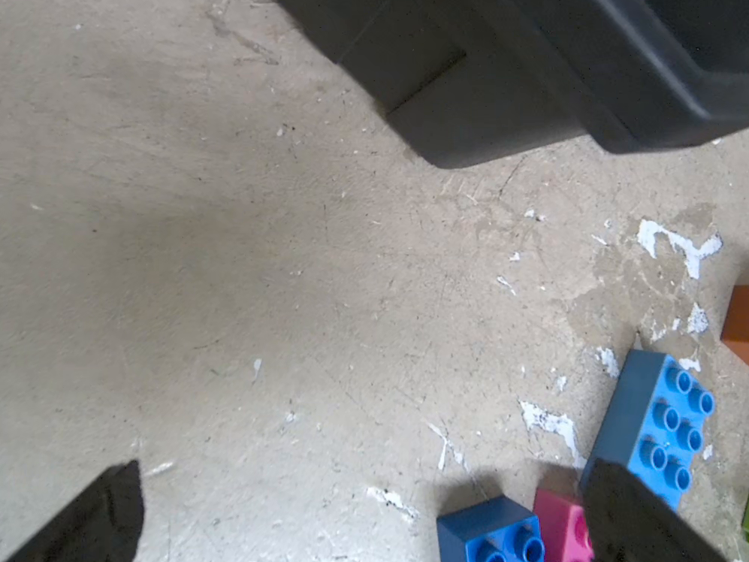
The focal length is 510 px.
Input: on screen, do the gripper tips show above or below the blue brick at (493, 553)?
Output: The gripper tips appear above the blue brick at (493, 553) in the camera image.
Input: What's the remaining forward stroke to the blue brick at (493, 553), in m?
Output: 0.040 meters in the pointing direction.
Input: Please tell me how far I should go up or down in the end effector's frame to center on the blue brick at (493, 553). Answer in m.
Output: It's 0.084 meters down in the gripper's frame.
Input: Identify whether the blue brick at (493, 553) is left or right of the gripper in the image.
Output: That's right.
